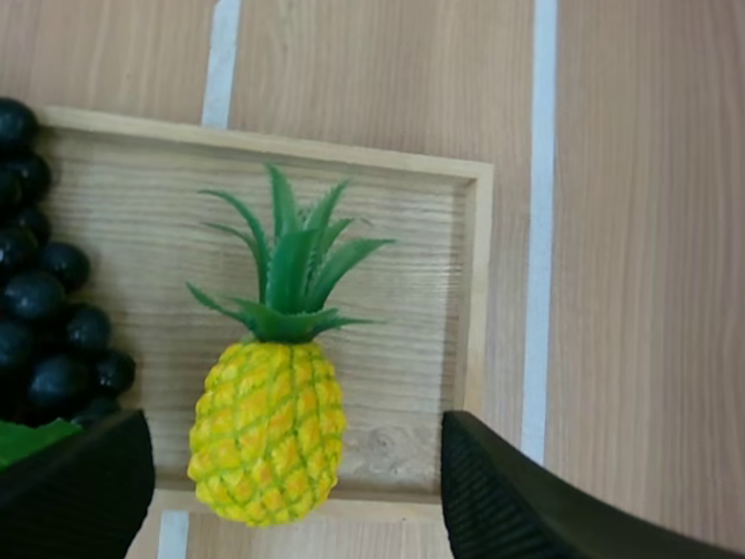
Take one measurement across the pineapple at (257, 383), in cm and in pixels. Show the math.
Actual span ≈ 11.3 cm
Edge pixels: (228, 517), (298, 205)
Span in pixels = sqrt((298 - 228)^2 + (517 - 205)^2) = 320 px
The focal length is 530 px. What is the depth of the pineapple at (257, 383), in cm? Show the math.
Depth = focal length * actual span / span in pixels = 530 * 11.3 / 320 = 18.7 cm
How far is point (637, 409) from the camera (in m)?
0.263
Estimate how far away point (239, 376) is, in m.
0.181
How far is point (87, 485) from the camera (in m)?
0.090
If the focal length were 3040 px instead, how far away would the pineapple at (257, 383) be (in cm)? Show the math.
Depth = focal length * actual span / span in pixels = 3040 * 11.3 / 320 = 107.3 cm
